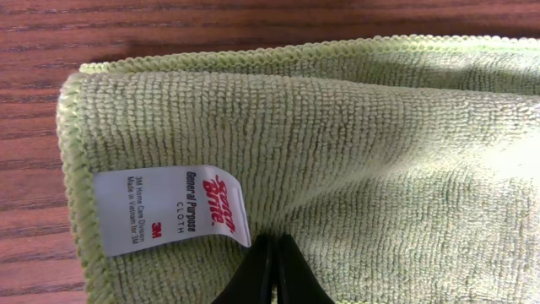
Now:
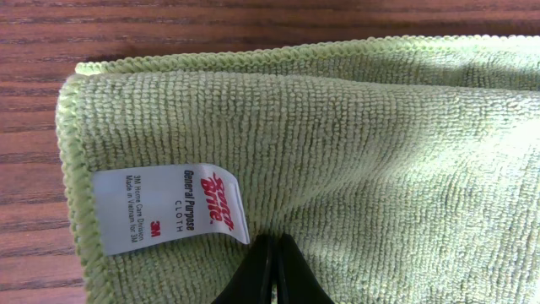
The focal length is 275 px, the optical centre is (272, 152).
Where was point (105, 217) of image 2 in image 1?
[104, 221]
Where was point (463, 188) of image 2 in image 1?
[462, 183]
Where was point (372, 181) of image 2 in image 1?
[374, 180]
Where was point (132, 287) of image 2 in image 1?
[132, 288]
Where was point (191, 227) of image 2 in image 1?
[193, 228]
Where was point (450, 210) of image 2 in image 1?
[451, 206]
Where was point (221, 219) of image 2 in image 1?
[223, 221]
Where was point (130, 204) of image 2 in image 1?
[131, 206]
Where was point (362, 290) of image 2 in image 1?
[366, 287]
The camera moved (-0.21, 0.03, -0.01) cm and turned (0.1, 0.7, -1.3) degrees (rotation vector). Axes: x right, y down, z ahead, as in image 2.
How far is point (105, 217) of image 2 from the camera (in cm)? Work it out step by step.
Same point in image 1: (104, 221)
Lens distortion: small
With the camera's turn undone = (104, 221) rotated by (-0.1, -0.7, 1.3) degrees = (98, 218)
Shift in x = 98 - 105 = -7 px, too small to triangulate
Depth by eye ~ 7.8 cm
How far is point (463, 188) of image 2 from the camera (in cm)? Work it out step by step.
Same point in image 1: (462, 183)
Lens distortion: small
With the camera's turn undone = (462, 183) rotated by (-0.1, -0.7, 1.3) degrees = (456, 187)
Shift in x = 456 - 463 = -7 px, too small to triangulate
Depth by eye ~ 9.8 cm
